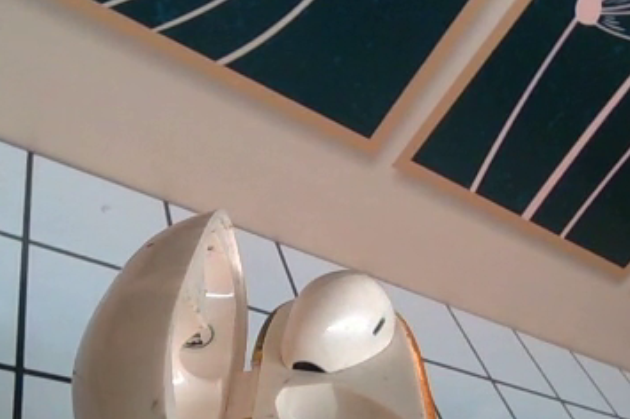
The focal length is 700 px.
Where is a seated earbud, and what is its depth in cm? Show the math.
Pixel: (343, 316)
Edges: (288, 322), (394, 322)
Size in pixels = 394 - 288 = 106 px
Real size: about 1.5 cm
Depth = focal length * real size / size in pixels = 700 * 1.5 / 106 = 9.9 cm
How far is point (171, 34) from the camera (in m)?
0.447
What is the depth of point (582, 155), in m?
0.610
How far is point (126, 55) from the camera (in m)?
0.448
